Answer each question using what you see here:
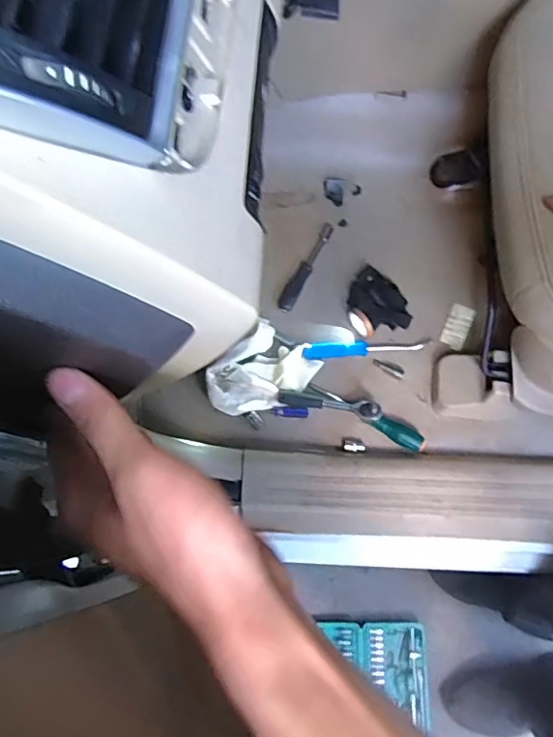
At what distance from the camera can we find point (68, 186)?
0.16 meters

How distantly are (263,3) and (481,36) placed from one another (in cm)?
67.3

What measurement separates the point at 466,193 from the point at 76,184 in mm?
889

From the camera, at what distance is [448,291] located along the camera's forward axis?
0.89 meters

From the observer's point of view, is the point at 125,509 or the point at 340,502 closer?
the point at 125,509

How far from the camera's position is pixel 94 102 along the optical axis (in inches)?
6.21

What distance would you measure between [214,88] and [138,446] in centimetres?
15.6

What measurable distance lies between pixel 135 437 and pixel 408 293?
0.73 m

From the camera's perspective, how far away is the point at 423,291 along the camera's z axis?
0.89m

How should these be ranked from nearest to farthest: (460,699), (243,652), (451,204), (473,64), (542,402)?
(243,652)
(542,402)
(473,64)
(451,204)
(460,699)

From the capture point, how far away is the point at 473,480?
0.77 meters

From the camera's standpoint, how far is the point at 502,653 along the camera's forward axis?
43.40 inches

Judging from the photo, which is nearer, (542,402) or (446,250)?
(542,402)

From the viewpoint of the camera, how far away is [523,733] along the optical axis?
3.436 feet

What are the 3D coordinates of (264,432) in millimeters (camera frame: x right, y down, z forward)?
(-18, 97, 818)

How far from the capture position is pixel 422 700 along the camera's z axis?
1.07m

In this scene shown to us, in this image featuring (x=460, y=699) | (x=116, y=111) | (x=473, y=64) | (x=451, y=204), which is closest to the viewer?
(x=116, y=111)

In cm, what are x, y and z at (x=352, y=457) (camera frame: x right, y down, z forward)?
(11.1, 13.0, 78.8)

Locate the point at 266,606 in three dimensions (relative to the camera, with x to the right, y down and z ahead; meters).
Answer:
(-0.004, 0.097, 0.219)

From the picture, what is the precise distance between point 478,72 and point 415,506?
0.68 m

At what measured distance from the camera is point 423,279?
0.90m

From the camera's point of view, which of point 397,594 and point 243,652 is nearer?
point 243,652

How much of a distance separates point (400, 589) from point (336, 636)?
17.0 centimetres
